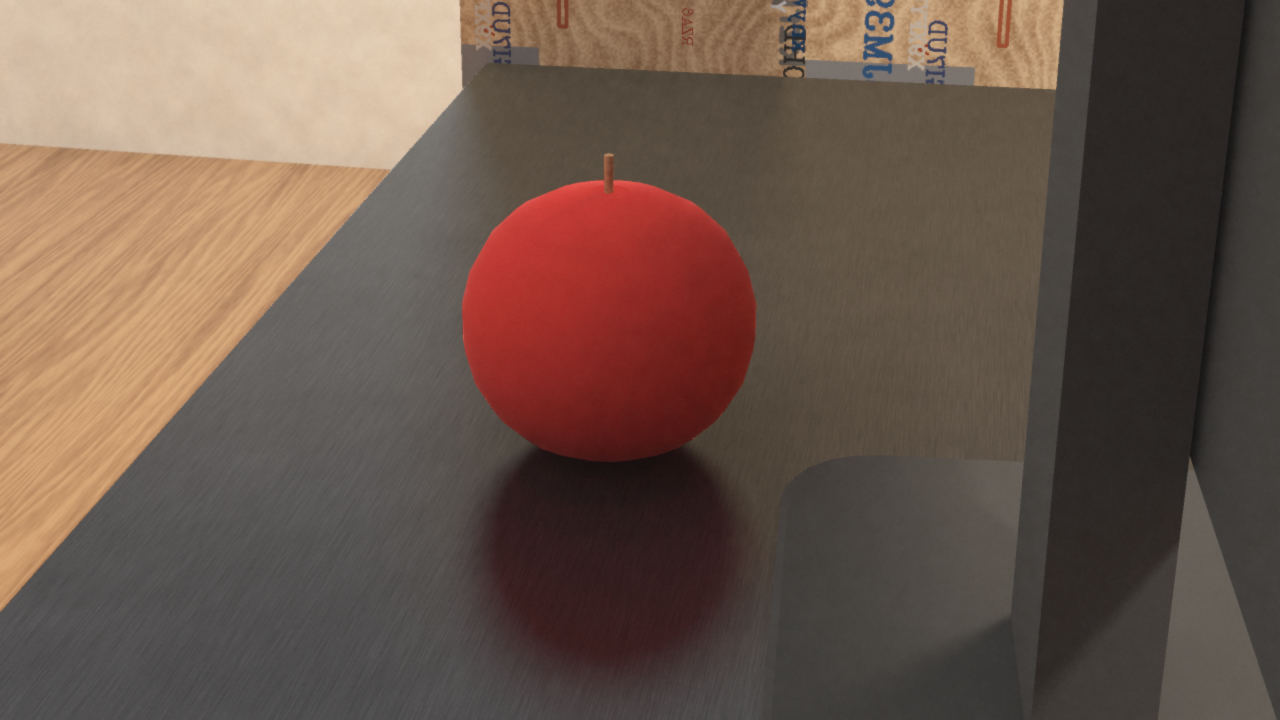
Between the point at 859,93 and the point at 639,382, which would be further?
the point at 859,93

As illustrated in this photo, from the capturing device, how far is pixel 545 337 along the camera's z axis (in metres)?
0.52

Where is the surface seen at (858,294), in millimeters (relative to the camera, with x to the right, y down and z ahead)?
(72, -22, 680)

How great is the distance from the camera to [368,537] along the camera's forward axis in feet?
1.72

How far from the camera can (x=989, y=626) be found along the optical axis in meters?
0.46

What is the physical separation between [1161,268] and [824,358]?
0.26m

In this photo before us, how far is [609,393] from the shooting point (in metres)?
0.52

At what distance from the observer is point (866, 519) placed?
51.1 centimetres

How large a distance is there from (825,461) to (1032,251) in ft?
0.68

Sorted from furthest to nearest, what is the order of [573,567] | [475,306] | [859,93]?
1. [859,93]
2. [475,306]
3. [573,567]

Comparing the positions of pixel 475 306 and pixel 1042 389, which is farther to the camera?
pixel 475 306

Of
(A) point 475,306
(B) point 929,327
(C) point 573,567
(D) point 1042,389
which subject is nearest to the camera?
(D) point 1042,389

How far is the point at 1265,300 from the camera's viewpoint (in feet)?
1.10

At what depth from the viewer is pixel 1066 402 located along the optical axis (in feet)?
1.27

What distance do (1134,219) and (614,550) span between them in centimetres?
18.8

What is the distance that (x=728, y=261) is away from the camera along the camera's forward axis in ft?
1.78

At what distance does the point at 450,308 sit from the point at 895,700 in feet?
0.90

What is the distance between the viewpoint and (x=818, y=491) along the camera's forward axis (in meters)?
0.53

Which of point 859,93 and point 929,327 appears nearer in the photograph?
point 929,327

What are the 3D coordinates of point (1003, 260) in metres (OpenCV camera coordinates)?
(0.125, -0.034, 0.710)

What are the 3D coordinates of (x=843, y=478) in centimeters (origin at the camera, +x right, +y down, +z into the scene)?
(5.3, 3.1, 53.2)

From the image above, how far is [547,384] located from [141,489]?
0.11 m

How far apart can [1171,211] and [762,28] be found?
0.56 meters
